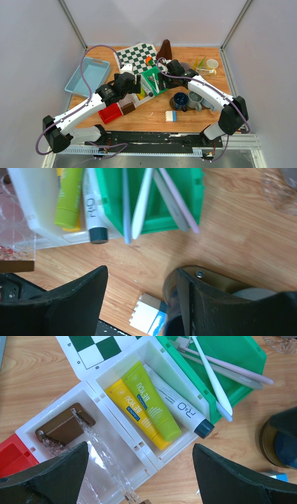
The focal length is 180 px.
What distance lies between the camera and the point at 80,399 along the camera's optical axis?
26.5 centimetres

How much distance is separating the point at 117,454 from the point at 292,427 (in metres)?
0.249

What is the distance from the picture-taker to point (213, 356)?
1.179 ft

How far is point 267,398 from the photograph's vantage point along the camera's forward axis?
37.2 centimetres

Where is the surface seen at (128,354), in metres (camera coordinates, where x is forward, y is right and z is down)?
(0.270, -0.030, -0.096)

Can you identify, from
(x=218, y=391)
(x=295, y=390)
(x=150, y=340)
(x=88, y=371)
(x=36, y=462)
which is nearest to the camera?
(x=36, y=462)

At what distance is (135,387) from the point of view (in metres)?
0.309

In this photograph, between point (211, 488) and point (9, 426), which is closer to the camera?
point (211, 488)

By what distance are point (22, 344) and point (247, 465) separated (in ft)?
1.578

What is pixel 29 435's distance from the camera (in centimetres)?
24.6

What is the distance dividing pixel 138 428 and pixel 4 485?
261mm

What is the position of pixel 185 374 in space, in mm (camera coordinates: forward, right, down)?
(276, 55, -68)

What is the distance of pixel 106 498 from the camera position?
0.916 ft

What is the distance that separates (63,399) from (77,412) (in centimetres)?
2.7

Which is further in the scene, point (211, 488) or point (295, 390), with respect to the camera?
point (295, 390)

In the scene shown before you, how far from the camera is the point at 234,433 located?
0.358 m

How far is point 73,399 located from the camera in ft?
0.848

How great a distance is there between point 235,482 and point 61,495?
3.48 inches

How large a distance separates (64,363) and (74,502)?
28.9cm

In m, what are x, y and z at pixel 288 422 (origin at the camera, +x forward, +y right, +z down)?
(0.195, 0.148, 0.003)

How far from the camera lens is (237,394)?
32.1cm

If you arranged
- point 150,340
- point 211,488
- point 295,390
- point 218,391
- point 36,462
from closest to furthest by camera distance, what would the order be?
point 211,488 → point 36,462 → point 150,340 → point 218,391 → point 295,390

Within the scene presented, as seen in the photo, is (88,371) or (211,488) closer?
(211,488)
